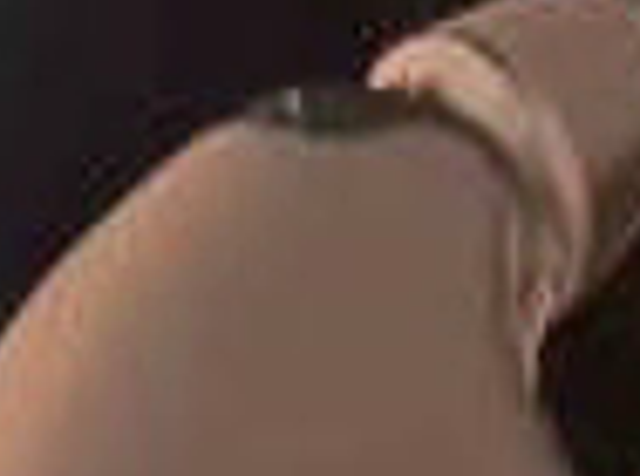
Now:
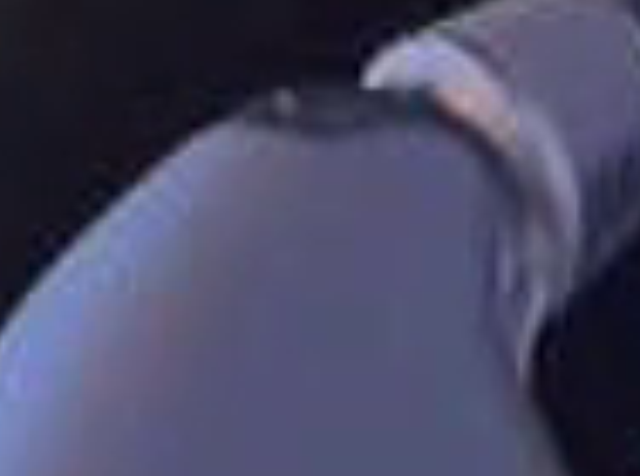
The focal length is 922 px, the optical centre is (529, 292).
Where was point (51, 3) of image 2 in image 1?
out of view
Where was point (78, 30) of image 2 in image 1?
out of view
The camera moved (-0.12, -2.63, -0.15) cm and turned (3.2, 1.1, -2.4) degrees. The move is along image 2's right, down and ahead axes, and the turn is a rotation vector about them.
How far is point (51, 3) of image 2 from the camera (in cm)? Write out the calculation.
In image 1: out of view, so can't triangulate
Depth by eye ≈ 112.3 cm
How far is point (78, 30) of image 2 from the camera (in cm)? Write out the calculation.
In image 1: out of view, so can't triangulate
Depth by eye ≈ 107.7 cm
